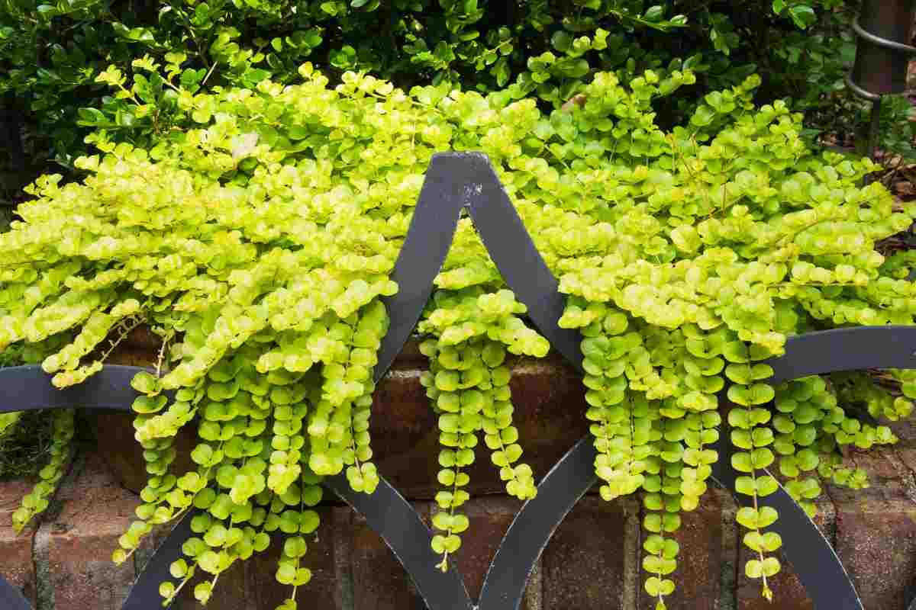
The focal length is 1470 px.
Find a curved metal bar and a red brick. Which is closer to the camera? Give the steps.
Curved metal bar: pixel (425, 246), depth ≈ 94.1 cm
Red brick: pixel (482, 537), depth ≈ 106.0 cm
Comparison: 94.1 < 106.0
Closer to the camera: curved metal bar
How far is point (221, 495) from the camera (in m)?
0.983
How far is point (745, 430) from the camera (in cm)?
97.8
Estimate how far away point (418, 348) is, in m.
1.012
